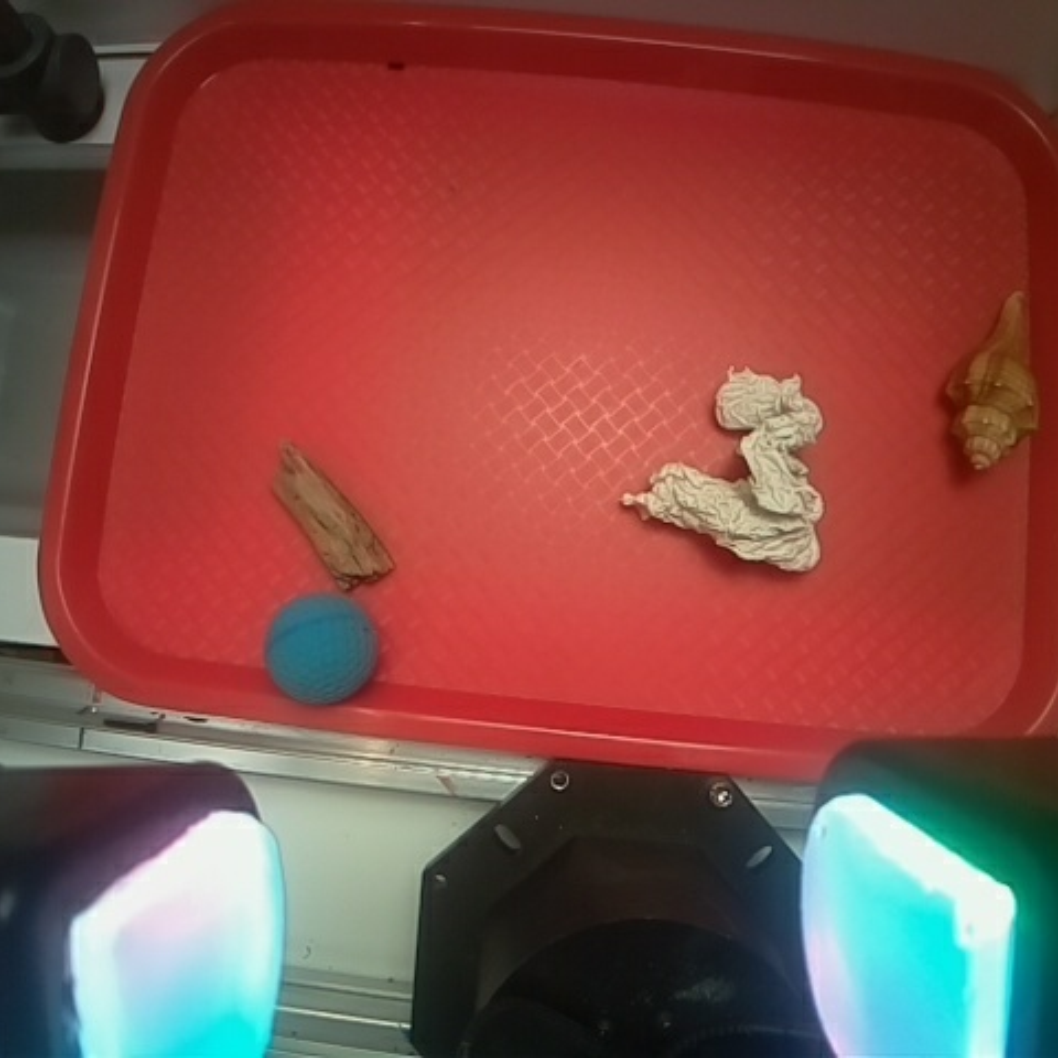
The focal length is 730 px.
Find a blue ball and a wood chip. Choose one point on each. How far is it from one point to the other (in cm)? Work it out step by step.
Blue ball: at (322, 644), depth ~ 25.5 cm
Wood chip: at (336, 519), depth ~ 27.8 cm
Difference across the image ~ 4.5 cm
Depth difference = 27.8 - 25.5 = 2.3 cm
Straight-line distance = sqrt(difference across the image**2 + depth difference**2) = sqrt(4.5**2 + 2.3**2) = 5.1 cm
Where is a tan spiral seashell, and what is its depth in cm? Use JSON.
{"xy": [995, 386], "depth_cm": 26.2}
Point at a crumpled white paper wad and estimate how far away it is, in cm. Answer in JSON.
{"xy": [741, 488], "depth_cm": 27.5}
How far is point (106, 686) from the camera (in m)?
0.28
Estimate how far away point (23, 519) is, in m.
0.30
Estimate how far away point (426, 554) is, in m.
0.29
